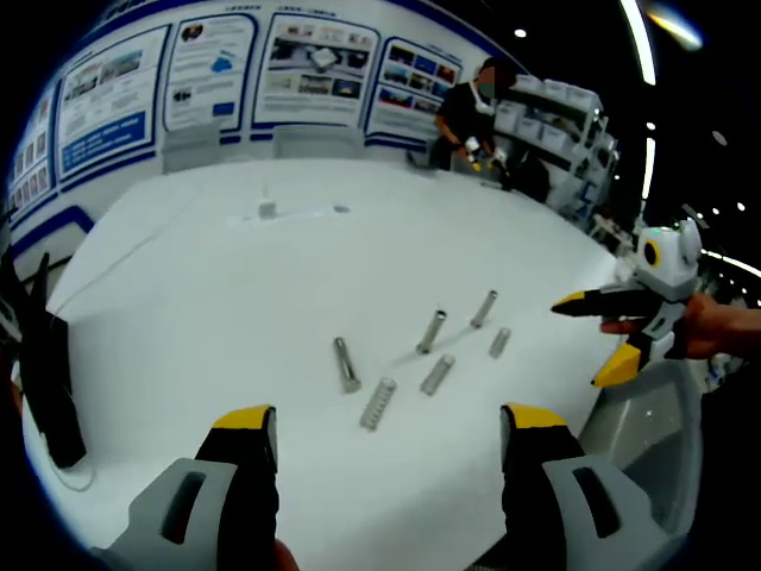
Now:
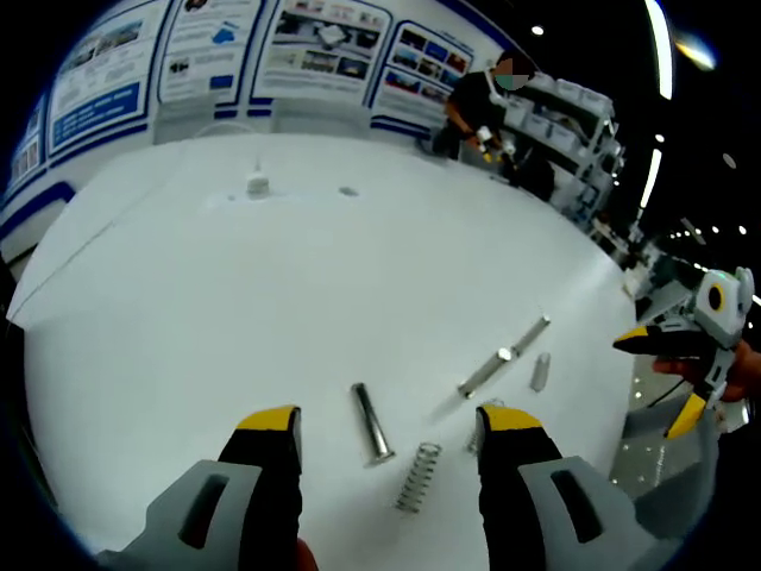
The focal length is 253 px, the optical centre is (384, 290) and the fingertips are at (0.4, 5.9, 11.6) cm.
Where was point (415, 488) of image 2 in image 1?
[373, 409]
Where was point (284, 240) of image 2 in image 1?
[289, 250]
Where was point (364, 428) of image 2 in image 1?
[340, 366]
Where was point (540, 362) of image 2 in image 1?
[500, 334]
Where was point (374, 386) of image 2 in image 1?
[351, 340]
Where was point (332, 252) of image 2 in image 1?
[328, 256]
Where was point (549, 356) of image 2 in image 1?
[510, 330]
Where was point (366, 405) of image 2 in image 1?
[342, 351]
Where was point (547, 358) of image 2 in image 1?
[508, 332]
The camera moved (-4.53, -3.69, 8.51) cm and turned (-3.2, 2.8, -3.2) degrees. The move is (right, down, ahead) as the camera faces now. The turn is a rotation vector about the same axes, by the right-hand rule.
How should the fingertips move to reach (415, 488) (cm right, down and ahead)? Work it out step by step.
Match in image 1: (373, 409)
Lens distortion: too large to triangulate
Depth ≈ 13.0 cm
Right of the camera ≈ 2.1 cm
Down from the camera ≈ 13.2 cm
From the fingertips = (right, down, depth) - fingertips = (2.1, 13.2, 13.0) - (0.4, 5.9, 11.6) = (1.7, 7.3, 1.4) cm
Would the fingertips close on that exact spot? no
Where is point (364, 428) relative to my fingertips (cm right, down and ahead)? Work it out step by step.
Match in image 1: (340, 366)
Lens distortion: too large to triangulate
Depth ≈ 15.9 cm
Right of the camera ≈ -1.4 cm
Down from the camera ≈ 9.7 cm
From the fingertips = (right, down, depth) - fingertips = (-1.4, 9.7, 15.9) - (0.4, 5.9, 11.6) = (-1.8, 3.8, 4.3) cm
Would the fingertips close on that exact spot? no
